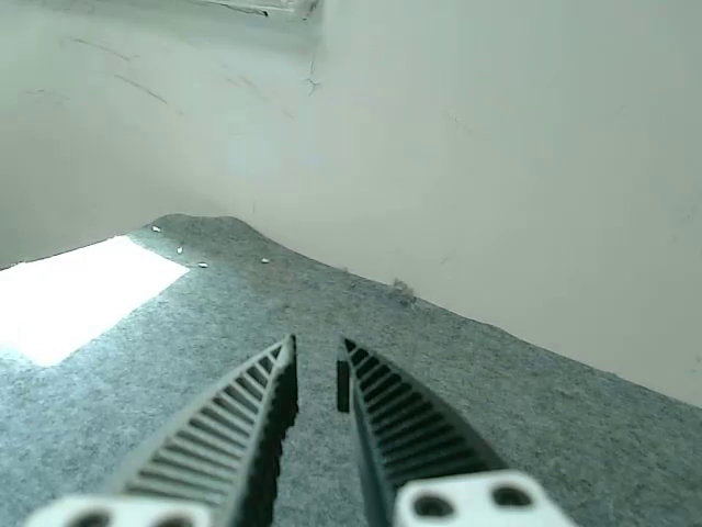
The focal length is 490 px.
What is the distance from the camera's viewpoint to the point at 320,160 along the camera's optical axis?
0.522 m

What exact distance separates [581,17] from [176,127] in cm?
44.4

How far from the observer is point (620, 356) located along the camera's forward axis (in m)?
0.440

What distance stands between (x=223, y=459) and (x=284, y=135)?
481 millimetres

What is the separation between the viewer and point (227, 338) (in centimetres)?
34.3

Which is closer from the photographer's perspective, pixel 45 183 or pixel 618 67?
pixel 618 67

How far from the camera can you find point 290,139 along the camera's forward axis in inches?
20.86

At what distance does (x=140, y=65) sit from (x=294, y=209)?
0.254 m

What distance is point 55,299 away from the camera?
35.1 cm

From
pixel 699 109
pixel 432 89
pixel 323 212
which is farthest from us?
pixel 323 212

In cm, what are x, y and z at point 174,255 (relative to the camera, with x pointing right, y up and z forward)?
(-15.0, 1.0, 42.8)

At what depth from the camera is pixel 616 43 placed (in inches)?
14.41

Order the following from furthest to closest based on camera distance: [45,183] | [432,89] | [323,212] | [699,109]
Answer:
[45,183], [323,212], [432,89], [699,109]

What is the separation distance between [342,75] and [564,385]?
0.336 m

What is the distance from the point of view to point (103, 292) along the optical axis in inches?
14.40

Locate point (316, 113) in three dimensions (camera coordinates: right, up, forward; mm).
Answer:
(-34, 156, 505)

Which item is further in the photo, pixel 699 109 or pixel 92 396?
pixel 699 109

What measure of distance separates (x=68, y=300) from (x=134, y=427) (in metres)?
0.135

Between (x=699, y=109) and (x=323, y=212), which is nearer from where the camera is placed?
(x=699, y=109)

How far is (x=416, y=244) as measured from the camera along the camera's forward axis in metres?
0.502

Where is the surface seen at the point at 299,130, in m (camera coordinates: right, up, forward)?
(-0.052, 0.143, 0.520)

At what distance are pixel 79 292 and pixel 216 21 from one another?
0.324 metres

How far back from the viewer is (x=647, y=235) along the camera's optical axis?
40.0cm
